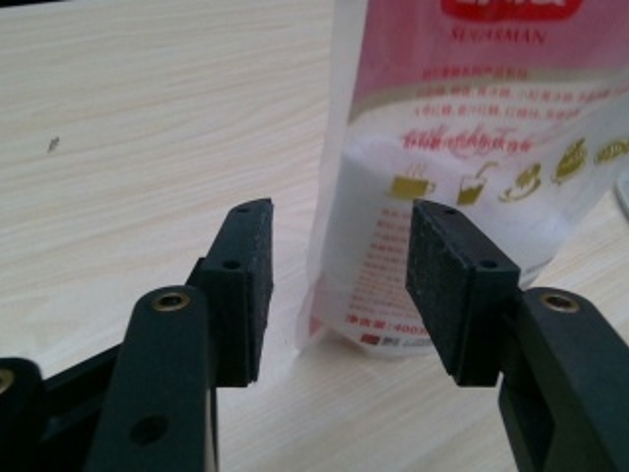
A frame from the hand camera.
distance from camera to the pouch located at column 486, row 148 - 112mm
depth to the surface at column 18, row 256 - 232mm
camera range to the surface at column 48, row 177 - 269mm
further back: the surface at column 252, row 189 or the surface at column 569, row 144 - the surface at column 252, row 189
the surface at column 122, row 187 depth - 270mm
the surface at column 97, row 351 z distance from camera - 204mm
the surface at column 425, row 54 depth from viewpoint - 98mm
